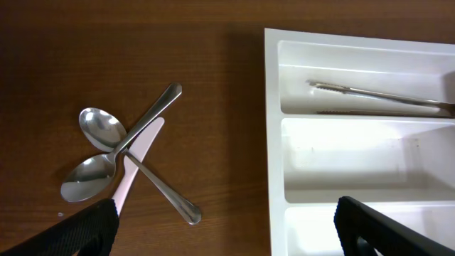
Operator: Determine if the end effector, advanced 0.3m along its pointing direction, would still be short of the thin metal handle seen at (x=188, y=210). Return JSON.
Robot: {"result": false}
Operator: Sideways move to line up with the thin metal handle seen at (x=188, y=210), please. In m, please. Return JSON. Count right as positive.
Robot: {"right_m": -0.048}
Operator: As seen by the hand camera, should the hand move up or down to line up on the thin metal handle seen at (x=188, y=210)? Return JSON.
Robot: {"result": "down"}
